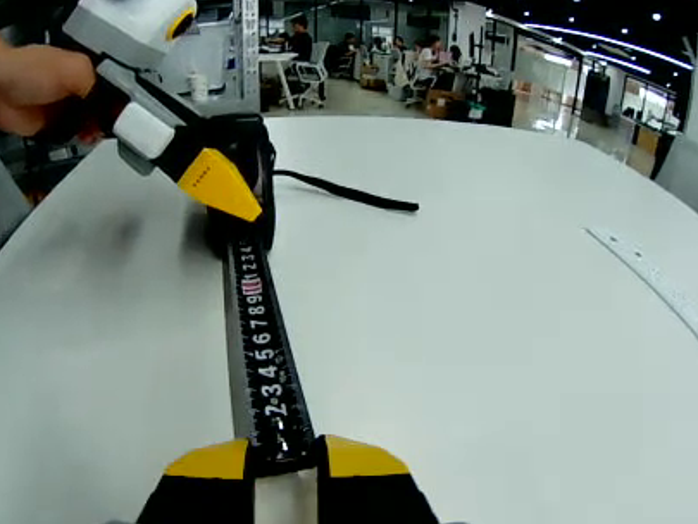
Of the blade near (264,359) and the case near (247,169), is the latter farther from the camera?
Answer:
yes
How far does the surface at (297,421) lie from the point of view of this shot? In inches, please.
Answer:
about 4.7 inches
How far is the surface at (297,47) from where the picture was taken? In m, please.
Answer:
about 4.036 metres
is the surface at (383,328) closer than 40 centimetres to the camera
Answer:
yes
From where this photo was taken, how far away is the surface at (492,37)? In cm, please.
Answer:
about 479.5 centimetres
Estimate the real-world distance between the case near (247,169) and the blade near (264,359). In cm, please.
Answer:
about 12.2 centimetres
